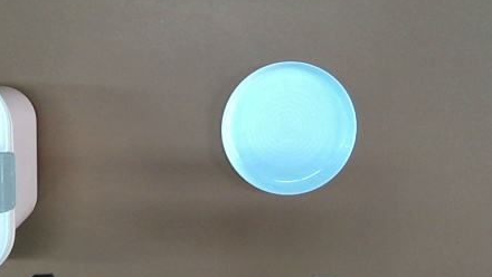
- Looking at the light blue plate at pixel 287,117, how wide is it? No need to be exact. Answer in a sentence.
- I'd say 18 cm.
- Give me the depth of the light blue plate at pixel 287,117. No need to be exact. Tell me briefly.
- Estimated at 60 cm.
